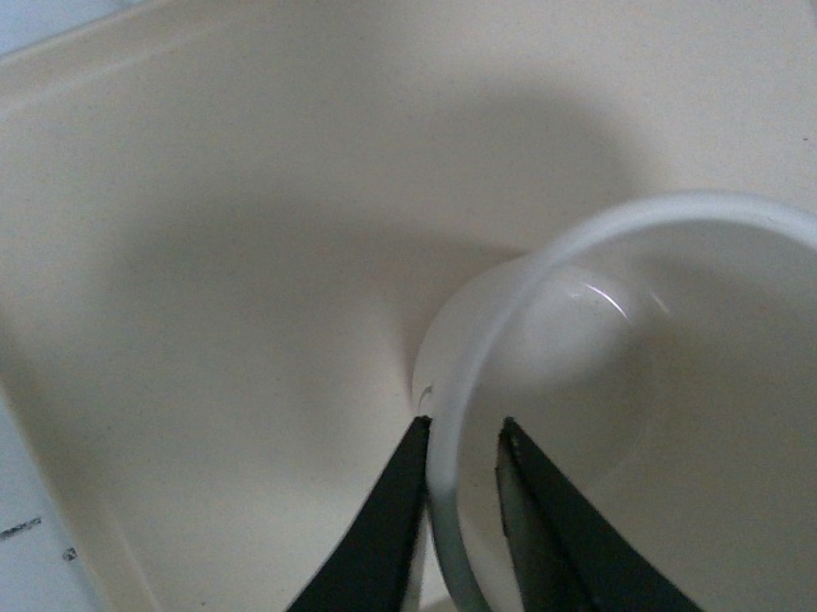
how much distance between gripper fingers and the mug at (613, 384)
No need to be exact.
86 millimeters
lateral/vertical alignment correction for the plate at (218, 255)
No need to be exact.
Left by 67 millimeters, then up by 6 millimeters
How far is the plate at (218, 255) beyond where the jaws currently end, along the gripper axis? No need to be exact.
69 millimeters
